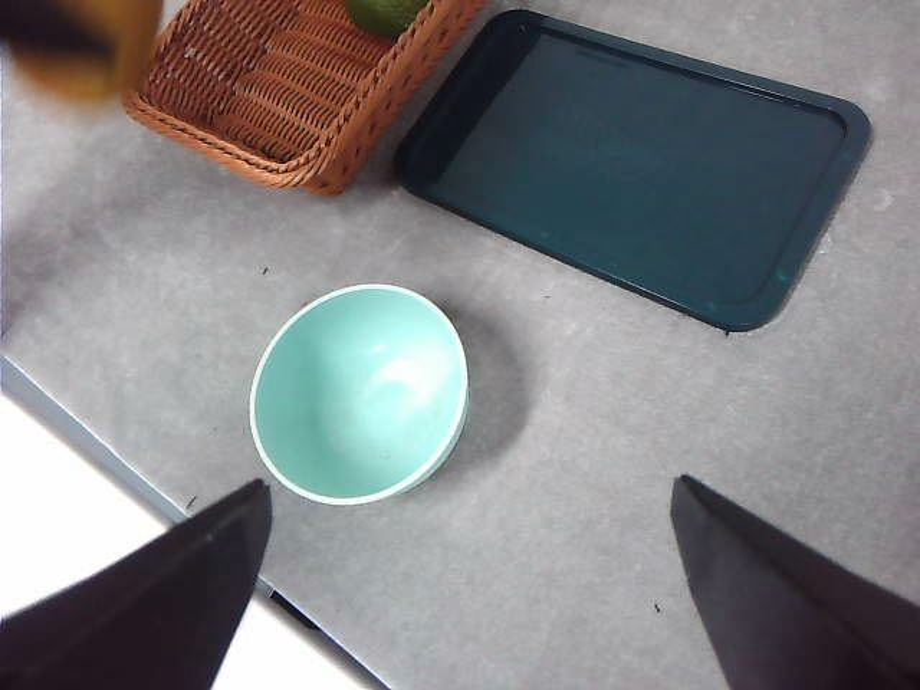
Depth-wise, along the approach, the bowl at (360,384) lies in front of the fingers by 25.8 cm.
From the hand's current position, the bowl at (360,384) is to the left.
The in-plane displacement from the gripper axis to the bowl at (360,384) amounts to 6.9 cm to the left and 9.6 cm down.
